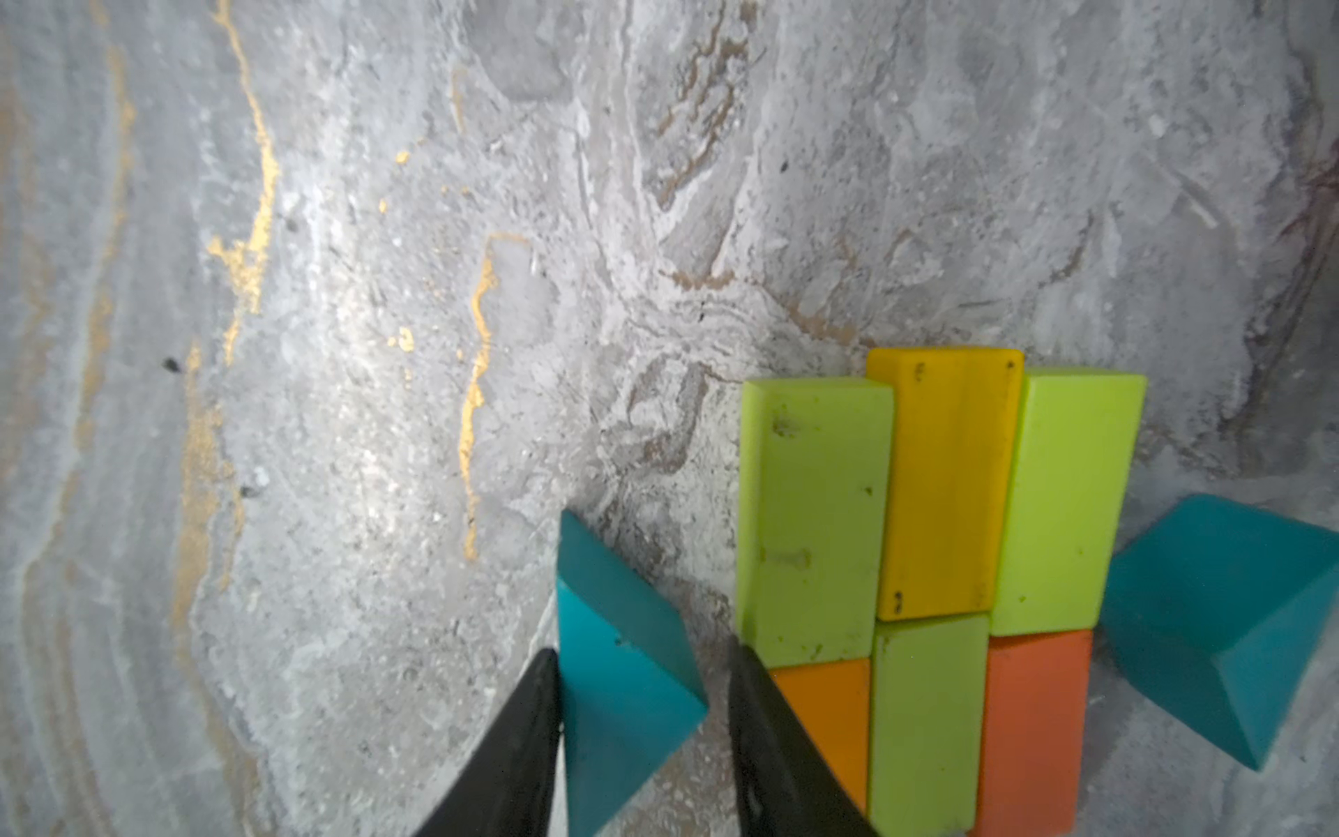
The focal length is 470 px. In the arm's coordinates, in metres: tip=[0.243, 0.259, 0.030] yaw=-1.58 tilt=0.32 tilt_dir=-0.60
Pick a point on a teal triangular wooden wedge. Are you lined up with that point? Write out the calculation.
Teal triangular wooden wedge: pixel (624, 673)
Where the gripper would land: (651, 676)
Gap right in the picture ≈ -0.007 m
Gap up in the picture ≈ 0.007 m
Picture right, in the arm's axes = (cos(yaw), sin(yaw)) = (cos(-1.58), sin(-1.58)) = (-0.009, -1.000)
Picture up, in the arm's axes = (-sin(yaw), cos(yaw)) = (1.000, -0.009)
Move = gap right · picture right + gap up · picture up = -0.007 · (-0.009, -1.000) + 0.007 · (1.000, -0.009) = (0.007, 0.007) m
New position = tip + move = (0.243, 0.259) + (0.007, 0.007) = (0.250, 0.266) m
Length of the move = √(0.007² + 0.007²) = 0.010 m
Lined up (within 0.02 m)? 0.010 < 0.02, so yes
